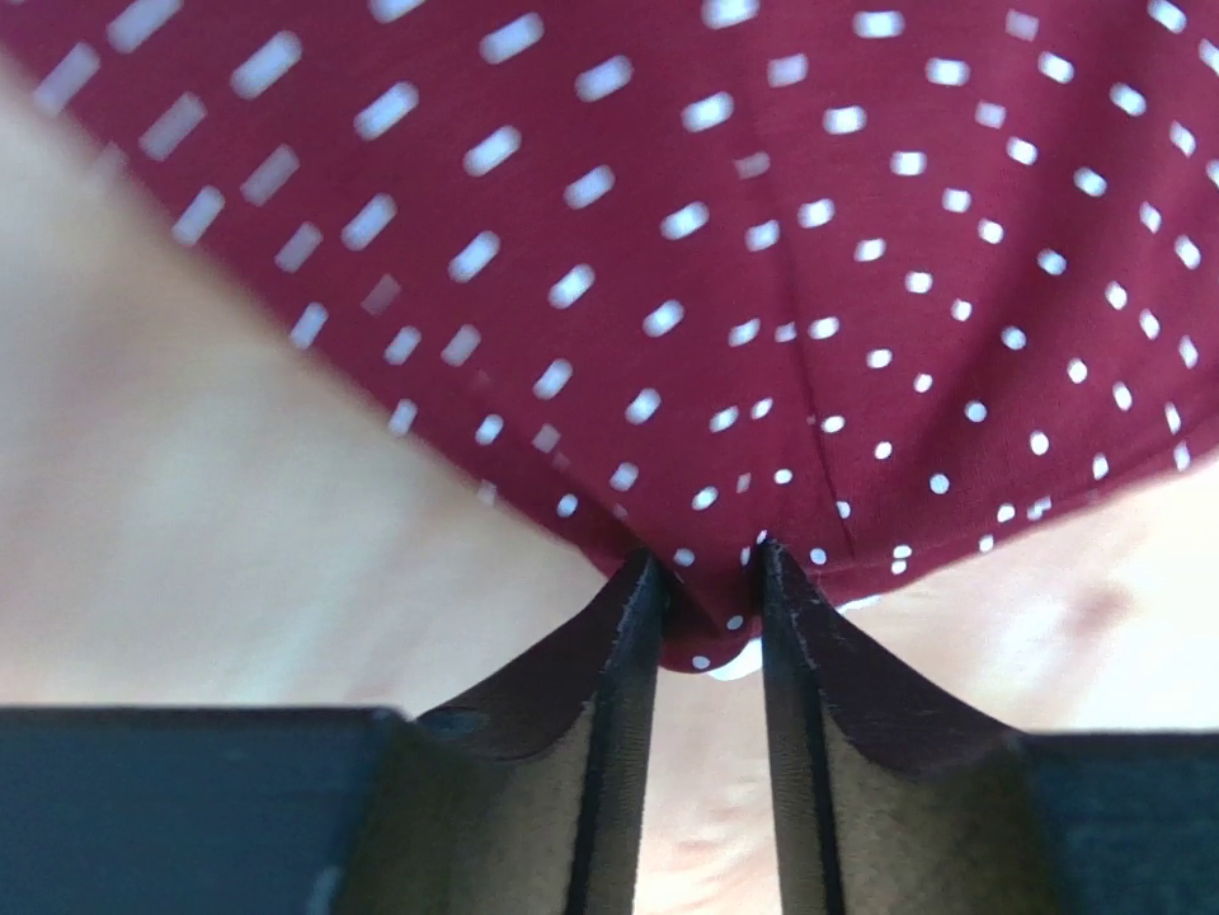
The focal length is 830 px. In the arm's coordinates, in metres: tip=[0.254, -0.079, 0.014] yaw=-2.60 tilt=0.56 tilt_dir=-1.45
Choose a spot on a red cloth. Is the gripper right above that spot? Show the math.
Red cloth: at (989, 239)
Where the gripper would land: (711, 569)
Gap right in the picture ≈ 0.050 m
Gap up in the picture ≈ 0.056 m
Picture right, in the arm's axes = (cos(yaw), sin(yaw)) = (cos(-2.60), sin(-2.60)) = (-0.857, -0.516)
Picture up, in the arm's axes = (-sin(yaw), cos(yaw)) = (0.516, -0.857)
Move = gap right × picture right + gap up × picture up = 0.050 × (-0.857, -0.516) + 0.056 × (0.516, -0.857) = (-0.014, -0.074) m
New position = tip + move = (0.254, -0.079) + (-0.014, -0.074) = (0.240, -0.153) m
Length of the move = √((-0.014)² + (-0.074)²) = 0.075 m
Lined up (within 0.02 m)? 0.075 ≥ 0.02, so no
